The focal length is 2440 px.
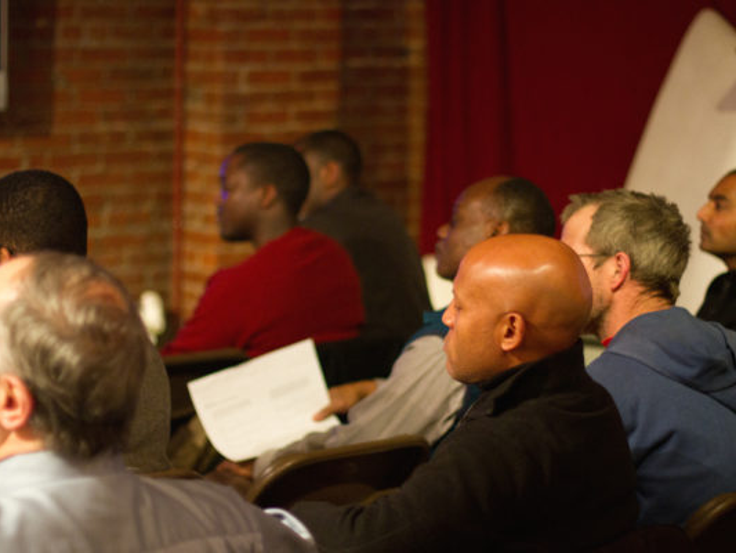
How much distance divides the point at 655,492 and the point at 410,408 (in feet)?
3.36

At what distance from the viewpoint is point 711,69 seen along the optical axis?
906 centimetres

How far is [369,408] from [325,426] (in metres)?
0.47

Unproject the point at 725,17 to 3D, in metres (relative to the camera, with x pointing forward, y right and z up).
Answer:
(9.24, 1.35, 0.98)

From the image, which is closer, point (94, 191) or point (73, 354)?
point (73, 354)

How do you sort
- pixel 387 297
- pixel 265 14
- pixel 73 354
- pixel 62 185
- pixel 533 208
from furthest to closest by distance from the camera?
pixel 265 14 > pixel 387 297 > pixel 533 208 > pixel 62 185 > pixel 73 354

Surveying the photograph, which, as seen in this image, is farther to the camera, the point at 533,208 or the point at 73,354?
the point at 533,208

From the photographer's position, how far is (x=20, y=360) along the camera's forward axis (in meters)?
2.57

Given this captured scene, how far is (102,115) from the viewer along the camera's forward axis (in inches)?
404

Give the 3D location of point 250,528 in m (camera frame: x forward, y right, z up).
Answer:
(2.86, -0.14, -0.29)

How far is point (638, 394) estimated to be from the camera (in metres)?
4.54

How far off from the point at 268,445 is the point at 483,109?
531 cm

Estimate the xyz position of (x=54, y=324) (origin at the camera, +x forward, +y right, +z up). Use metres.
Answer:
(2.57, -0.33, -0.05)

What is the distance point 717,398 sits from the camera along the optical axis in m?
4.69

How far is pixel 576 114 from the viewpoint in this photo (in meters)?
10.4

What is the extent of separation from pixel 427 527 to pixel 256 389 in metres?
2.44

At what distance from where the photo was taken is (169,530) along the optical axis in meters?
2.70

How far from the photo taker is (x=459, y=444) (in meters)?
3.66

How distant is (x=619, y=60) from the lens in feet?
32.9

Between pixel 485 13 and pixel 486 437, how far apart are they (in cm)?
729

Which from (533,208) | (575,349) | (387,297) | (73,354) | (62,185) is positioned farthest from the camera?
(387,297)

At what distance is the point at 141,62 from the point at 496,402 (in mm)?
6823
